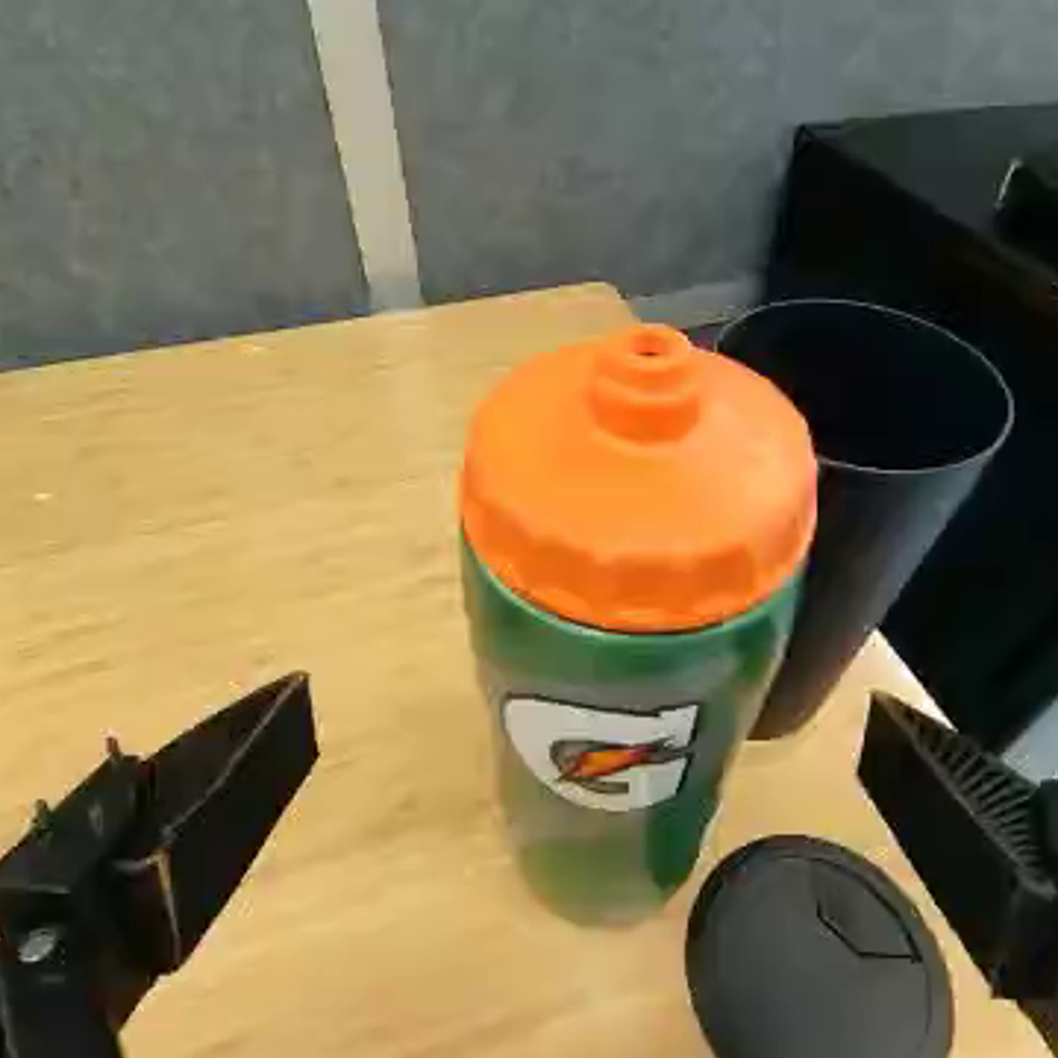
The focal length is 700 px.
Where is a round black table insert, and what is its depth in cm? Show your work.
Pixel: (821, 985)
Opposite edges: (707, 1042), (930, 930)
Size in the image = sqrt((930 - 707)^2 + (1042 - 930)^2) = 250 px
Physical size ≈ 8.9 cm
Distance from the camera = focal length * physical size / size in the image = 700 * 8.9 / 250 = 24.9 cm
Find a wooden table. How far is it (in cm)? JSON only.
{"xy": [357, 991], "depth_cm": 23.5}
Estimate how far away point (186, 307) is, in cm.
50.8
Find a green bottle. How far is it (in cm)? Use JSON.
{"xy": [603, 827], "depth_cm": 17.9}
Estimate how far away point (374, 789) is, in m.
0.282
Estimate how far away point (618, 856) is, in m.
0.196
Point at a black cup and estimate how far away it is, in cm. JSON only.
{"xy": [889, 442], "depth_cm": 25.3}
